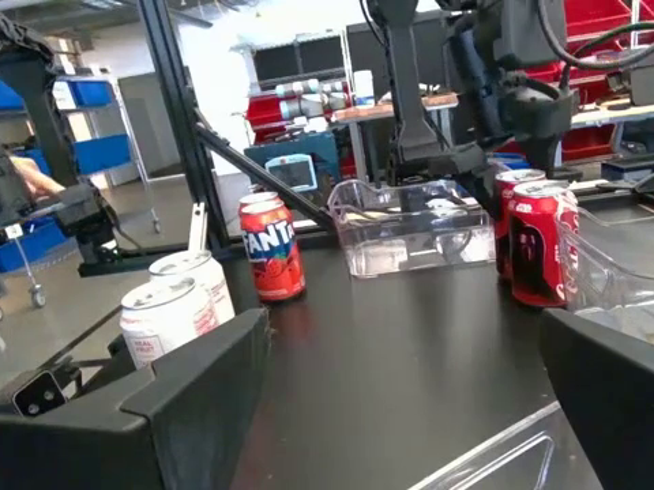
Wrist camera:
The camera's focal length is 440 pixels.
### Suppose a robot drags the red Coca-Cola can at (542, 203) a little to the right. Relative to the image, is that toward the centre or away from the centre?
away from the centre

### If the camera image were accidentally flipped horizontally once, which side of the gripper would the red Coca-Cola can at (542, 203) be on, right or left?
left

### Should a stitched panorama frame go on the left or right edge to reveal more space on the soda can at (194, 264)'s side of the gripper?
left

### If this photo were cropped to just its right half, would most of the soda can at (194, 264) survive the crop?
no

